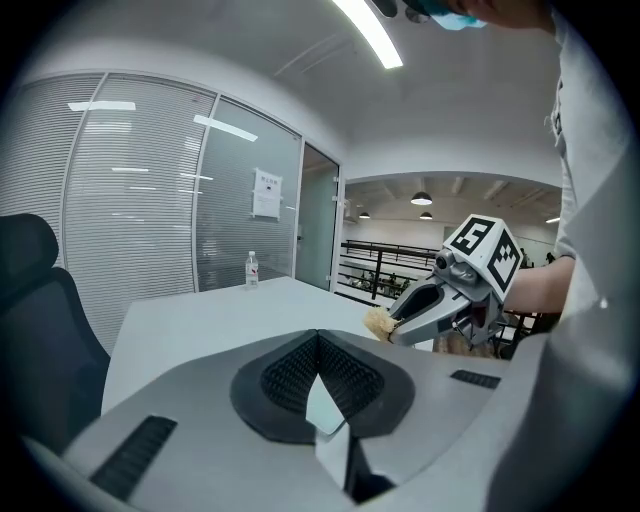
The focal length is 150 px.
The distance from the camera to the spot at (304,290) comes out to 0.8m.
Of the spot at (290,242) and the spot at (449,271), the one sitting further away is the spot at (290,242).
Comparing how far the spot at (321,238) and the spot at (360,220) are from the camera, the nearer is the spot at (321,238).
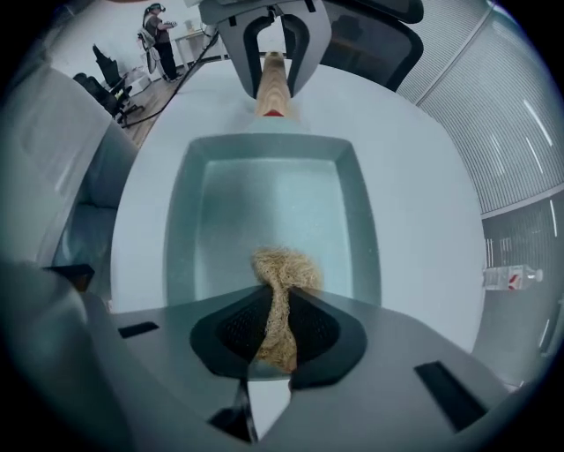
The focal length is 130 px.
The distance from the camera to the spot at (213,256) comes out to 0.1m.
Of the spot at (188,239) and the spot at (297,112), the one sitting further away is the spot at (297,112).
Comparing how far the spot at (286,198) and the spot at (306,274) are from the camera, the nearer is the spot at (306,274).
